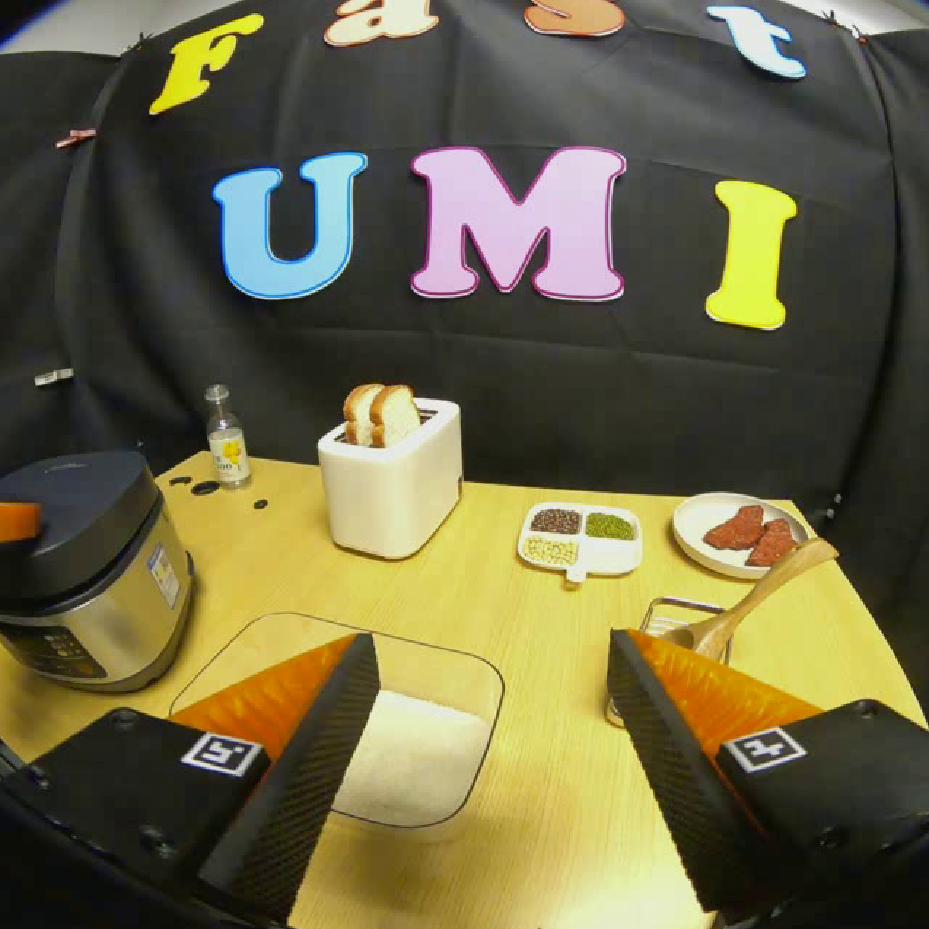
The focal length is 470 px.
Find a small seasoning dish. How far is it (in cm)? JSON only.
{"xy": [582, 537], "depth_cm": 59.2}
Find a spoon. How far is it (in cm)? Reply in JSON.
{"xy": [705, 636], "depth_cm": 29.1}
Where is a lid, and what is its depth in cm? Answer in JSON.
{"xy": [96, 490], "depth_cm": 30.1}
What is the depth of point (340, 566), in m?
0.53
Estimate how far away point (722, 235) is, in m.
0.68
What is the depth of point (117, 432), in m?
0.77
